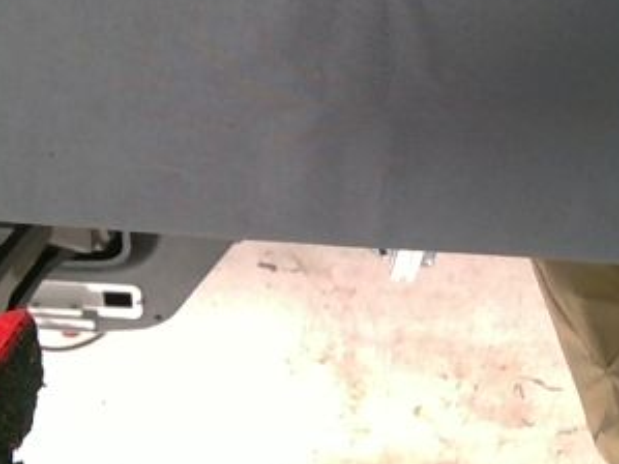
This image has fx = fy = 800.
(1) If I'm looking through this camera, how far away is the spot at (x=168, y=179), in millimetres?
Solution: 240 mm
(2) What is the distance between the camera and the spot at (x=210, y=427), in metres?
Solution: 1.879 m
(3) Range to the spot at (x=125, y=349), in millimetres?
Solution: 1728 mm
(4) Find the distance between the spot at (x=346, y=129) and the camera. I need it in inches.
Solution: 8.9 in
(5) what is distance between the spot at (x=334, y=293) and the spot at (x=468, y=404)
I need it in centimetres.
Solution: 44.3 cm
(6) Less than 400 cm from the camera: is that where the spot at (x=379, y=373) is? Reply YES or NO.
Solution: YES
